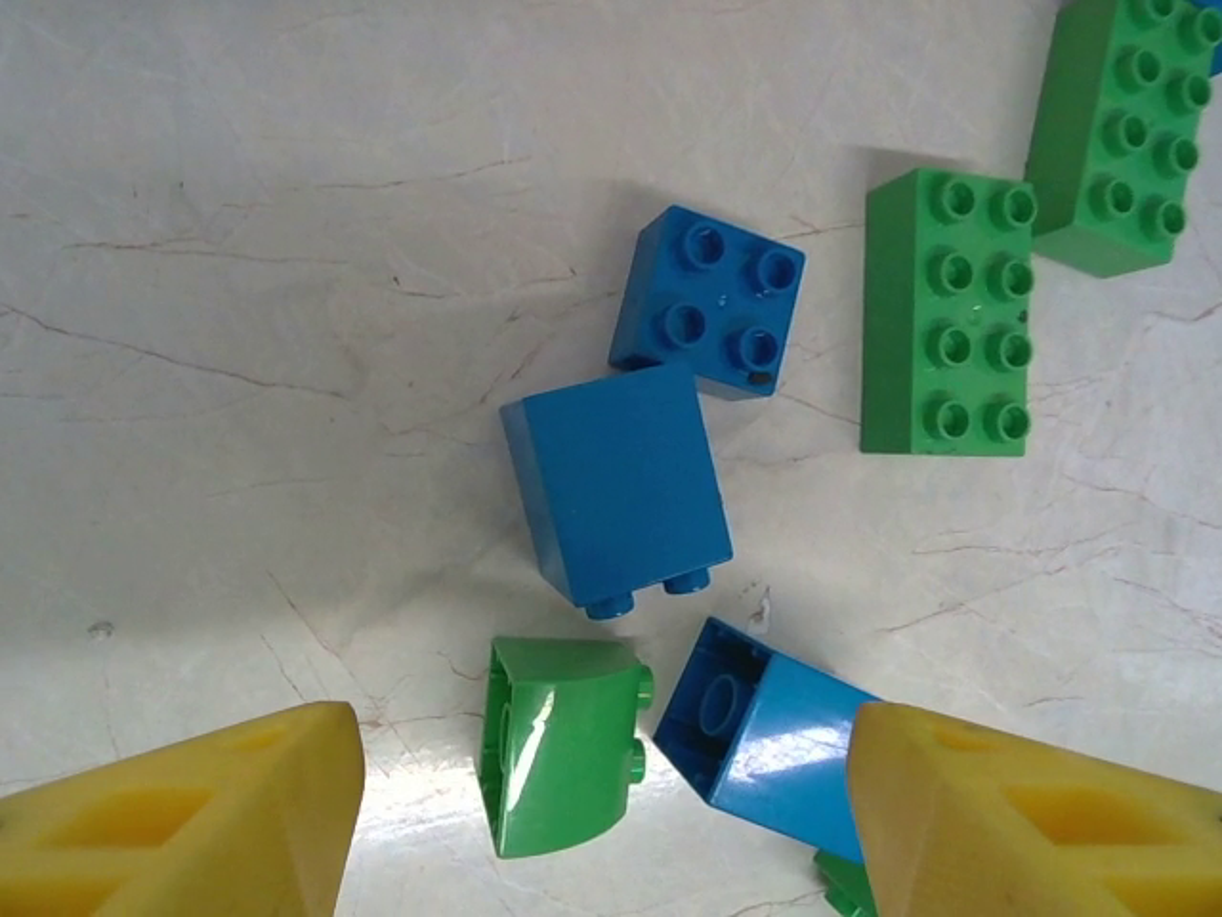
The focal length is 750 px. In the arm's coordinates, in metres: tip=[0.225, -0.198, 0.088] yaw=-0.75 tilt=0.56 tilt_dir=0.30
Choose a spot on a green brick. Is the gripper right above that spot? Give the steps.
Green brick: pixel (562, 759)
Going straight down, the gripper lands at: (529, 659)
Offset right in the picture ≈ 0.005 m
Offset up in the picture ≈ -0.017 m
Picture right, in the arm's axes = (cos(yaw), sin(yaw)) = (cos(-0.75), sin(-0.75)) = (0.732, -0.682)
Picture up, in the arm's axes = (-sin(yaw), cos(yaw)) = (0.682, 0.732)
Move = offset right · picture right + offset up · picture up = 0.005 · (0.732, -0.682) + (-0.017) · (0.682, 0.732) = (-0.008, -0.016) m
New position = tip + move = (0.225, -0.198) + (-0.008, -0.016) = (0.217, -0.214) m
Length of the move = √((-0.008)² + (-0.016)²) = 0.018 m
Lined up (within 0.02 m)? 0.018 < 0.02, so yes
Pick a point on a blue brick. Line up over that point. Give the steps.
Blue brick: pixel (757, 725)
Going straight down, the gripper lands at: (529, 659)
Offset right in the picture ≈ 0.042 m
Offset up in the picture ≈ -0.014 m
Picture right, in the arm's axes = (cos(yaw), sin(yaw)) = (cos(-0.75), sin(-0.75)) = (0.732, -0.682)
Picture up, in the arm's axes = (-sin(yaw), cos(yaw)) = (0.682, 0.732)
Move = offset right · picture right + offset up · picture up = 0.042 · (0.732, -0.682) + (-0.014) · (0.682, 0.732) = (0.021, -0.039) m
New position = tip + move = (0.225, -0.198) + (0.021, -0.039) = (0.246, -0.237) m
Length of the move = √(0.021² + (-0.039)²) = 0.044 m
Already lined up (within 0.02 m)? 0.044 ≥ 0.02, so no
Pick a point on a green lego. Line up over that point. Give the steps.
Green lego: pixel (948, 234)
Going straight down, the gripper lands at: (529, 659)
Offset right in the picture ≈ 0.095 m
Offset up in the picture ≈ 0.087 m
Picture right, in the arm's axes = (cos(yaw), sin(yaw)) = (cos(-0.75), sin(-0.75)) = (0.732, -0.682)
Picture up, in the arm's axes = (-sin(yaw), cos(yaw)) = (0.682, 0.732)
Move = offset right · picture right + offset up · picture up = 0.095 · (0.732, -0.682) + 0.087 · (0.682, 0.732) = (0.129, -0.001) m
New position = tip + move = (0.225, -0.198) + (0.129, -0.001) = (0.354, -0.199) m
Length of the move = √(0.129² + (-0.001)²) = 0.129 m
Already lined up (within 0.02 m)? 0.129 ≥ 0.02, so no
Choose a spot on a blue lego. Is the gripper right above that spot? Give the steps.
Blue lego: pixel (711, 297)
Going straight down, the gripper lands at: (529, 659)
Offset right in the picture ≈ 0.038 m
Offset up in the picture ≈ 0.069 m
Picture right, in the arm's axes = (cos(yaw), sin(yaw)) = (cos(-0.75), sin(-0.75)) = (0.732, -0.682)
Picture up, in the arm's axes = (-sin(yaw), cos(yaw)) = (0.682, 0.732)
Move = offset right · picture right + offset up · picture up = 0.038 · (0.732, -0.682) + 0.069 · (0.682, 0.732) = (0.075, 0.025) m
New position = tip + move = (0.225, -0.198) + (0.075, 0.025) = (0.300, -0.173) m
Length of the move = √(0.075² + 0.025²) = 0.079 m
Lined up (within 0.02 m)? 0.079 ≥ 0.02, so no
